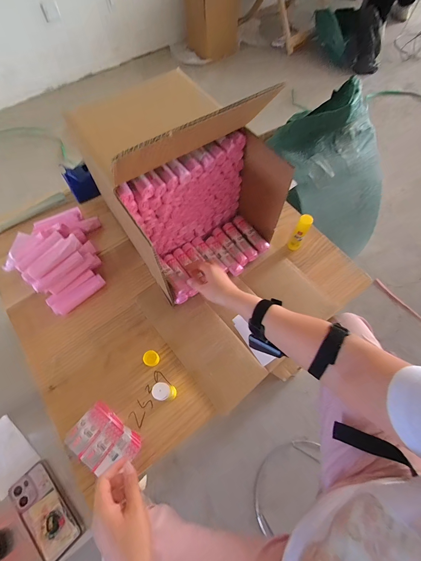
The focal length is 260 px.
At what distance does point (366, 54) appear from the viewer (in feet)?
6.063

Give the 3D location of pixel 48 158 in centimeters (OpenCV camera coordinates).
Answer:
(-95.7, -71.8, 152.9)

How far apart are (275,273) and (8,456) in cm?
73.0

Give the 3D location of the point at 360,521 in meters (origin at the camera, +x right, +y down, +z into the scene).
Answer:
(0.138, 0.222, 0.239)

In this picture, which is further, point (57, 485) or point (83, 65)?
point (83, 65)

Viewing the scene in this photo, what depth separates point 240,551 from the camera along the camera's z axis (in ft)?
1.518

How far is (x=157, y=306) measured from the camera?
61.1 centimetres

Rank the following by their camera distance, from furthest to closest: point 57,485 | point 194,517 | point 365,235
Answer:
point 365,235, point 194,517, point 57,485

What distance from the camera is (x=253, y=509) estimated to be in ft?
2.756

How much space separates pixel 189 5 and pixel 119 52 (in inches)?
22.37

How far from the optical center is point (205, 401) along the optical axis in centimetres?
54.1

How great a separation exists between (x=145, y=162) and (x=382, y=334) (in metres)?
1.052

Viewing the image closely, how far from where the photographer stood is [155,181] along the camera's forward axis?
0.488 meters

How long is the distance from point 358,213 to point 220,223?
654mm

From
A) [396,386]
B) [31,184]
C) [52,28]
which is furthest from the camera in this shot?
[52,28]

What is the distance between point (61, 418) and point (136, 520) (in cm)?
27.6

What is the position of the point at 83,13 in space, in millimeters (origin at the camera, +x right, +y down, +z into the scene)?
(-809, -1706, 1658)

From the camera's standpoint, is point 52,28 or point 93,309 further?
point 52,28

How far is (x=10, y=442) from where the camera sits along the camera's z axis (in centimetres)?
56.0

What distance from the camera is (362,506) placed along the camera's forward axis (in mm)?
246

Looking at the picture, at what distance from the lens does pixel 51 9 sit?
1.560 meters

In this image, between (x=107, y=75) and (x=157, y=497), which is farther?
(x=107, y=75)

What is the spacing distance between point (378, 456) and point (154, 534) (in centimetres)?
43.0
